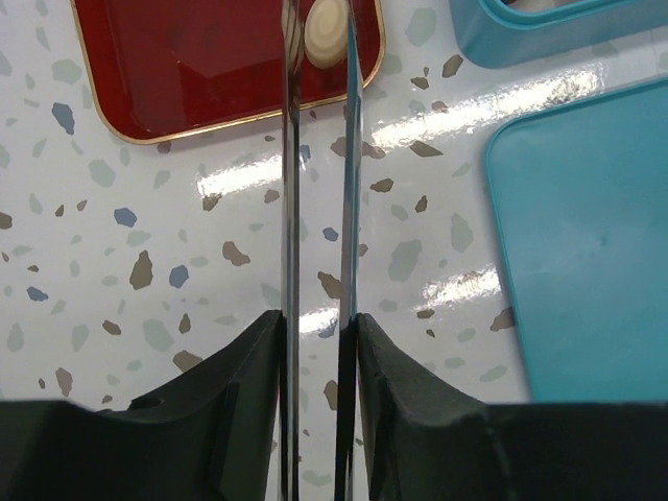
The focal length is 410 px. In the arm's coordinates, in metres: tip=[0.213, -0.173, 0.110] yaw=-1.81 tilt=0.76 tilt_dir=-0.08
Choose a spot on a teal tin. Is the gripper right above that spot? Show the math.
Teal tin: pixel (497, 36)
Spot straight below the gripper: (348, 279)
Gap right in the image ≈ 0.072 m
Gap up in the image ≈ 0.121 m
Image right, in the arm's axes = (cos(yaw), sin(yaw)) = (cos(-1.81), sin(-1.81)) = (-0.237, -0.972)
Image up, in the arm's axes = (-sin(yaw), cos(yaw)) = (0.972, -0.237)
Move = gap right * image right + gap up * image up = 0.072 * (-0.237, -0.972) + 0.121 * (0.972, -0.237) = (0.101, -0.099) m
New position = tip + move = (0.213, -0.173) + (0.101, -0.099) = (0.314, -0.272) m
Distance to move = sqrt(0.101^2 + (-0.099)^2) = 0.141 m
Lined up (within 0.02 m)? 0.141 >= 0.02, so no
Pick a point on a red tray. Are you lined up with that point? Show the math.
Red tray: pixel (180, 68)
Spot straight below the gripper: (348, 279)
Gap right in the image ≈ -0.102 m
Gap up in the image ≈ 0.125 m
Image right, in the arm's axes = (cos(yaw), sin(yaw)) = (cos(-1.81), sin(-1.81)) = (-0.237, -0.972)
Image up, in the arm's axes = (-sin(yaw), cos(yaw)) = (0.972, -0.237)
Move = gap right * image right + gap up * image up = -0.102 * (-0.237, -0.972) + 0.125 * (0.972, -0.237) = (0.146, 0.070) m
New position = tip + move = (0.213, -0.173) + (0.146, 0.070) = (0.359, -0.103) m
Distance to move = sqrt(0.146^2 + 0.070^2) = 0.162 m
Lined up (within 0.02 m)? 0.162 >= 0.02, so no
